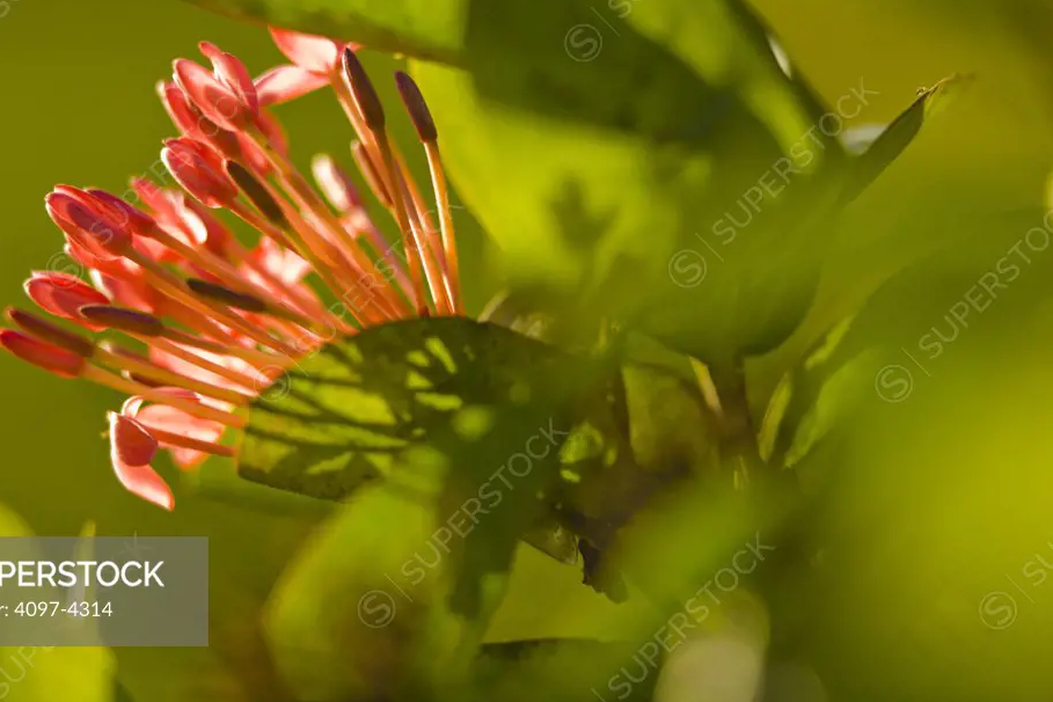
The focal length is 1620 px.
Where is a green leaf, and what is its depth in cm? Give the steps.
Pixel: (384, 401)
Edge pixels: (240, 458), (550, 345)
Size in the image = sqrt((550 - 240)^2 + (458 - 345)^2) = 330 px
Real size ≈ 4.0 cm
Depth = focal length * real size / size in the image = 1620 * 4.0 / 330 = 19.6 cm
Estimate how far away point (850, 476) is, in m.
0.179
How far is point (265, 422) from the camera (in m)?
0.199
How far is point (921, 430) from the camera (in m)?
0.172
